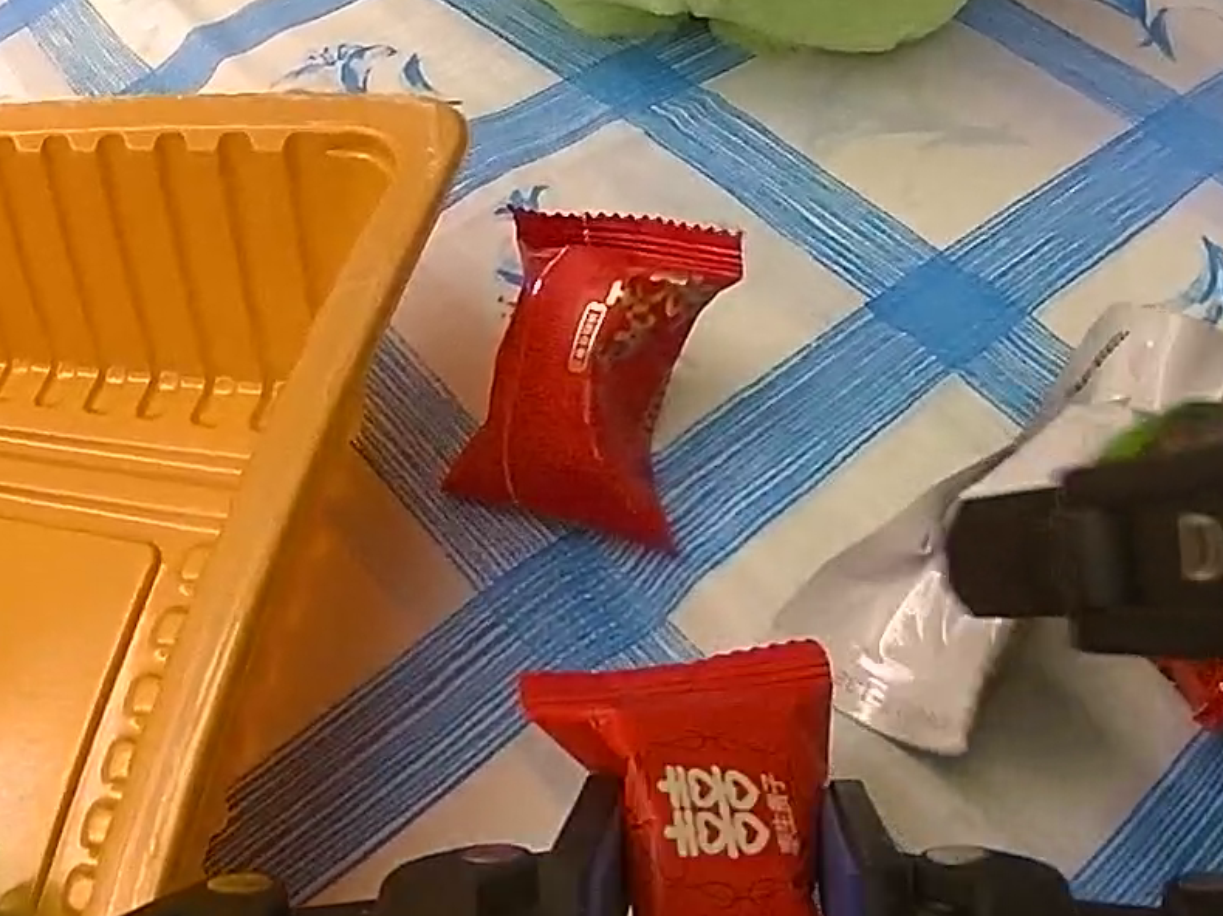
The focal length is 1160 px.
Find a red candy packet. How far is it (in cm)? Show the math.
Pixel: (609, 287)
Endpoints: (555, 520), (632, 217)
Size in the image = √((632 - 555)² + (520 - 217)²) = 313 px
Actual size ≈ 6.1 cm
Distance from the camera = focal length × actual size / size in the image = 1160 × 6.1 / 313 = 22.6 cm
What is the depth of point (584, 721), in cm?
14.6
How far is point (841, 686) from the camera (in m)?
0.20
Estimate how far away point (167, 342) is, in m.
0.24
